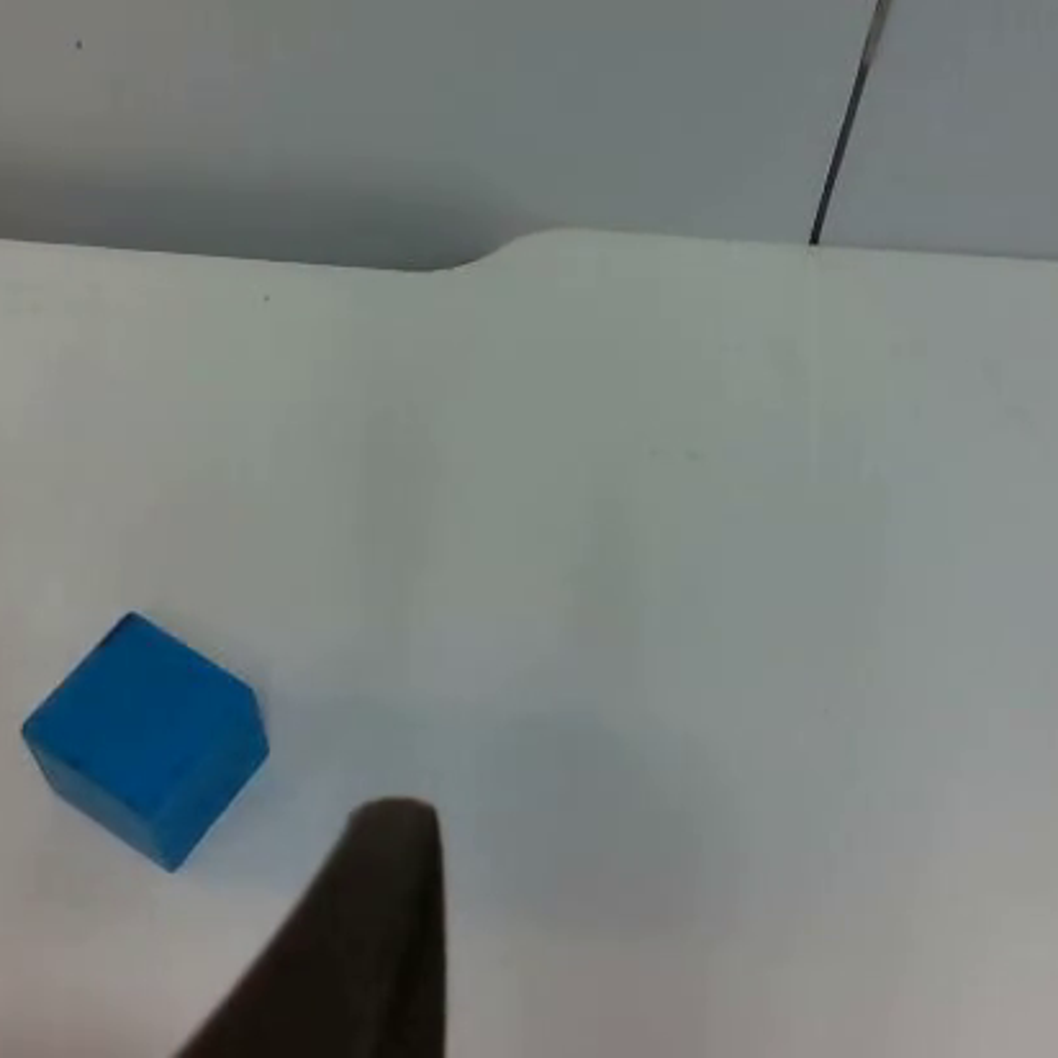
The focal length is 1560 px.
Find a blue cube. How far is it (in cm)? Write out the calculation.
Position in the image: (145, 738)
Opposite edges: (72, 674), (230, 801)
Size in pixels = √((230 − 72)² + (801 − 674)²) = 203 px
True size ≈ 6.6 cm
Distance = focal length × true size / size in pixels = 1560 × 6.6 / 203 = 50.7 cm
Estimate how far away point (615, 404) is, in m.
0.613
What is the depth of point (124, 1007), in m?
0.473
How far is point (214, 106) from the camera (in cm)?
61.9
